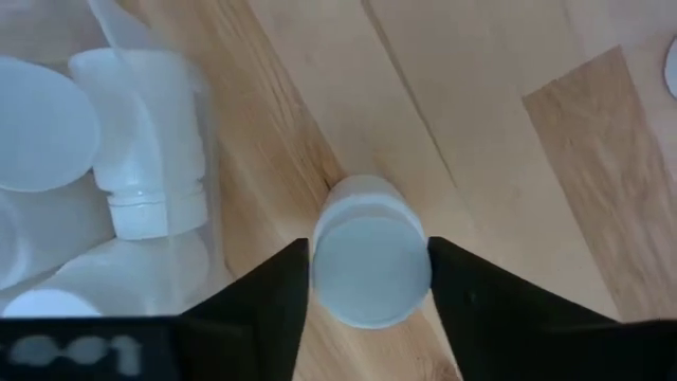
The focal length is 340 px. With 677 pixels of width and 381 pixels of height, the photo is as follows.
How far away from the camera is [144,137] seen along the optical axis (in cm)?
12.4

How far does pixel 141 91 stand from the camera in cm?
12.0

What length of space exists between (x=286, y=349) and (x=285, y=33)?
5.25 inches

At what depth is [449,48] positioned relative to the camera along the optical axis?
15.3cm

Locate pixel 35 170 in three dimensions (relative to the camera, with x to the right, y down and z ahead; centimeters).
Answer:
(-8.8, -0.7, 9.8)

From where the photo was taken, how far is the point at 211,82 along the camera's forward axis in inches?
6.31

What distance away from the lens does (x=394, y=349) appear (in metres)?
0.183

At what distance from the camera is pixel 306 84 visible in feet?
0.520

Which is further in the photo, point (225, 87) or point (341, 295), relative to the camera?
point (225, 87)

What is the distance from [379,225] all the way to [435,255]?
18mm

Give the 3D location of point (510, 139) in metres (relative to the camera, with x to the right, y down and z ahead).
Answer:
(0.079, -0.026, 0.159)

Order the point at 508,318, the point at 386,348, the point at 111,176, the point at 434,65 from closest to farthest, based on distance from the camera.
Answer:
the point at 508,318 < the point at 111,176 < the point at 434,65 < the point at 386,348

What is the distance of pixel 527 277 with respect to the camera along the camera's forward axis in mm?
172

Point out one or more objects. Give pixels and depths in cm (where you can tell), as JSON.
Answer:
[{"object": "clear basket", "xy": [207, 159]}, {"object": "white pill bottle", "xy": [369, 259], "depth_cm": 10.0}]

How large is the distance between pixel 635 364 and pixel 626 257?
168 millimetres

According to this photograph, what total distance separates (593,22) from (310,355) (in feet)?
0.688

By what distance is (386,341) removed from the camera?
0.182 m
